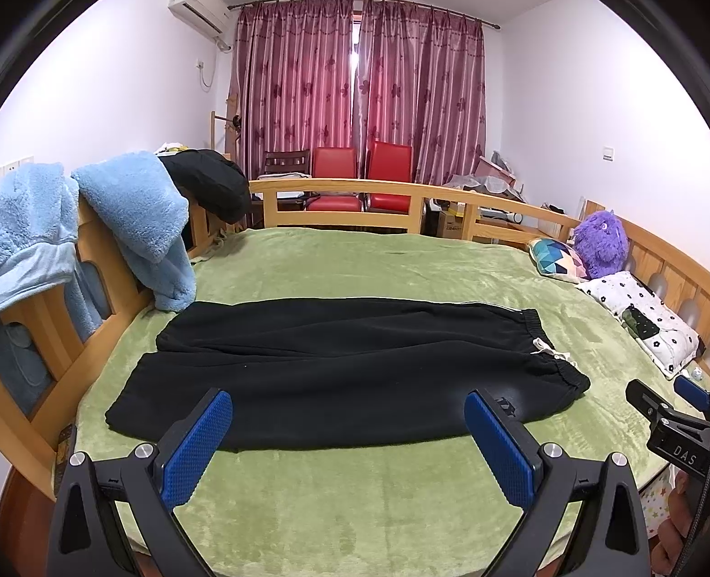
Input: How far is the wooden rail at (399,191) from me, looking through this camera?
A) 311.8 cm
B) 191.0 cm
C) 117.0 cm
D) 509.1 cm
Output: C)
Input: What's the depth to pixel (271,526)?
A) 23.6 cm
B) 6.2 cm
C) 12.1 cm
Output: A)
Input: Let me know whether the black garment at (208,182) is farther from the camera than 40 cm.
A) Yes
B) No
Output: A)
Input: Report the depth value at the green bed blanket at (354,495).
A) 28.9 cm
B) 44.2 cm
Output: A)
